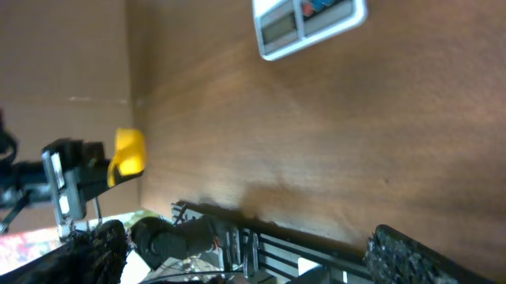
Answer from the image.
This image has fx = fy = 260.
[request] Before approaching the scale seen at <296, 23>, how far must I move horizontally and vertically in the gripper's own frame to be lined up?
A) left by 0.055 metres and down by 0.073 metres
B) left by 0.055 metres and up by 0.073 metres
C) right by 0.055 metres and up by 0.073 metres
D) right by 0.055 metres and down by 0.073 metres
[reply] C
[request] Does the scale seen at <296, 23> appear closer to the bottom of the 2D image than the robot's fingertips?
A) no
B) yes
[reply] A
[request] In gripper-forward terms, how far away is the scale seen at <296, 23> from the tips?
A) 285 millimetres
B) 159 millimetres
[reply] A
